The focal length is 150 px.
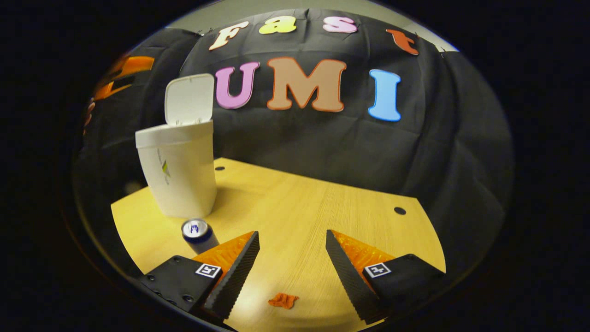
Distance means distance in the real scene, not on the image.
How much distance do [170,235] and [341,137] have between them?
0.761m

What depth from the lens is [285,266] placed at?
248 millimetres

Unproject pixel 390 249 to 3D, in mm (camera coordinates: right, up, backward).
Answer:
(252, -195, -278)

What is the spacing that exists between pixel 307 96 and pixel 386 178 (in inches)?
23.05

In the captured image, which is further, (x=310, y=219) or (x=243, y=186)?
(x=243, y=186)

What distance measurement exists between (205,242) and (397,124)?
80.5cm

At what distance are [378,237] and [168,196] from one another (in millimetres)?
569

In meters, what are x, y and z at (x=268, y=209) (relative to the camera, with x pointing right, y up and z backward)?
(-0.061, -0.095, -0.431)

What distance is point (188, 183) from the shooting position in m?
0.307

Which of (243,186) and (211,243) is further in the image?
(243,186)

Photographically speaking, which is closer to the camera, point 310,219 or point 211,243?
point 211,243

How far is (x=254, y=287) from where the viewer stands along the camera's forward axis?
0.194 metres

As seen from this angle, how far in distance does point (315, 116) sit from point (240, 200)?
1.694ft

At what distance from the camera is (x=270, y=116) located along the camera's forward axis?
68.7cm

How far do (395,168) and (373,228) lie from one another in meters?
0.431

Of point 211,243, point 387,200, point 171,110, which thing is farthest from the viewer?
point 387,200

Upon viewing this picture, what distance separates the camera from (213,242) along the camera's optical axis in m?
0.209

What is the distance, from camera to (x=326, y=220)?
399 millimetres

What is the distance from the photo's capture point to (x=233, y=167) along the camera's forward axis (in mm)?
742

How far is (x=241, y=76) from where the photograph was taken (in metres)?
0.586

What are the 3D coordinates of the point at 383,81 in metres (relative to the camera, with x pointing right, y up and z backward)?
(0.424, 0.507, -0.440)

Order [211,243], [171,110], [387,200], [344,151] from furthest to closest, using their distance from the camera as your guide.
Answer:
[344,151]
[387,200]
[171,110]
[211,243]

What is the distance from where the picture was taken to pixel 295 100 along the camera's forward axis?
2.024 feet
